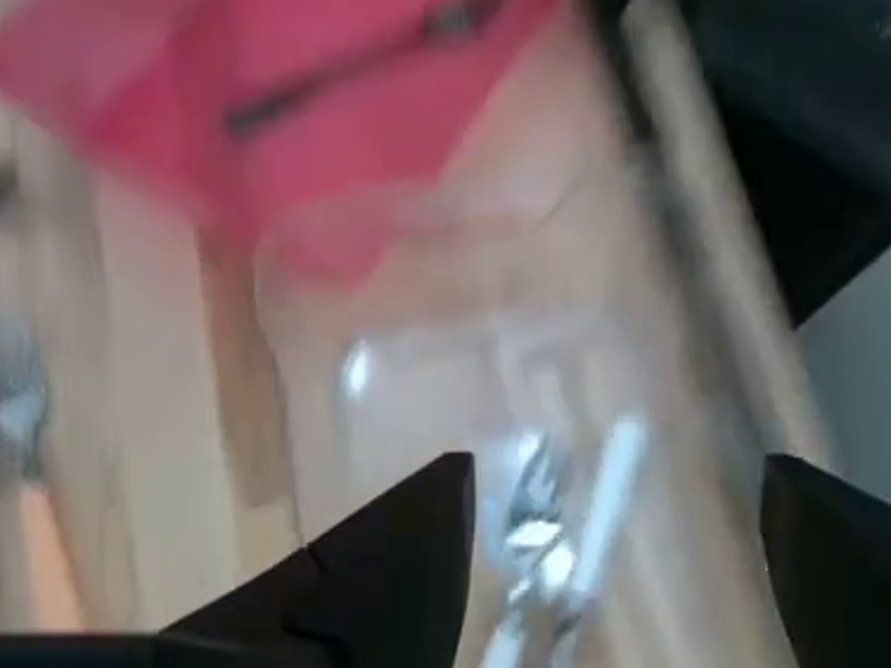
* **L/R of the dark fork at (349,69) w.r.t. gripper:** left
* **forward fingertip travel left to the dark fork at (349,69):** 34 cm
